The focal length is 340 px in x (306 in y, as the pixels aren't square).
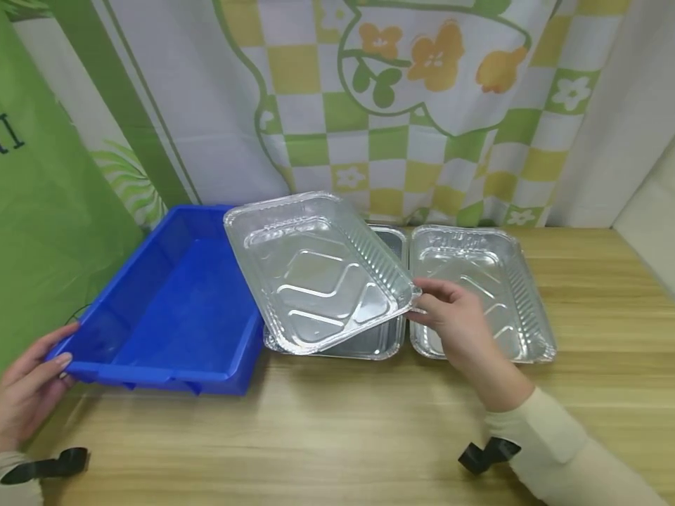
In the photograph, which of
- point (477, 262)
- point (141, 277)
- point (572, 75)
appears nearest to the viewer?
point (572, 75)

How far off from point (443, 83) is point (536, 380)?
0.52 m

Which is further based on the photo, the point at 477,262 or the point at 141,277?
the point at 477,262

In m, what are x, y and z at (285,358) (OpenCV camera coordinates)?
(-0.080, 0.180, 0.534)

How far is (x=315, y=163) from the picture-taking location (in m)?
0.64

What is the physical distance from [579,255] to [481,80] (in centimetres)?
44.2

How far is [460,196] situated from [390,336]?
335mm

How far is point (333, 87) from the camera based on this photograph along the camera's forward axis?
1.756 ft

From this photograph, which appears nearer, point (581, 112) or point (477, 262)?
point (581, 112)

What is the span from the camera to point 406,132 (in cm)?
60.1

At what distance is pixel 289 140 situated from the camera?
60.2 centimetres

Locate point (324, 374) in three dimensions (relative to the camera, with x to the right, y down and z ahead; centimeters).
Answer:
(-1.9, 20.0, 50.8)

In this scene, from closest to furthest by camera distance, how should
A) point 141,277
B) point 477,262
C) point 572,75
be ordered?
point 572,75
point 141,277
point 477,262

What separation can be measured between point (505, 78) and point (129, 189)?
0.73 meters

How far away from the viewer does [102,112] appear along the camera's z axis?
0.60 metres

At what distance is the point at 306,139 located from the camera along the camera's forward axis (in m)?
0.60

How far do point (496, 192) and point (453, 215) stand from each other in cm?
10.5

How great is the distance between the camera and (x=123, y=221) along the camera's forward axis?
70.0cm

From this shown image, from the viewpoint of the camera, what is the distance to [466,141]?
562 millimetres

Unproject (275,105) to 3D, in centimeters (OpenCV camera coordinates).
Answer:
(-9.9, -26.4, 55.8)

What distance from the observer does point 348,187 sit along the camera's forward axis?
2.234 ft

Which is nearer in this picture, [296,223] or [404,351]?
[404,351]

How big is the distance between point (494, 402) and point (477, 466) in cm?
8.1
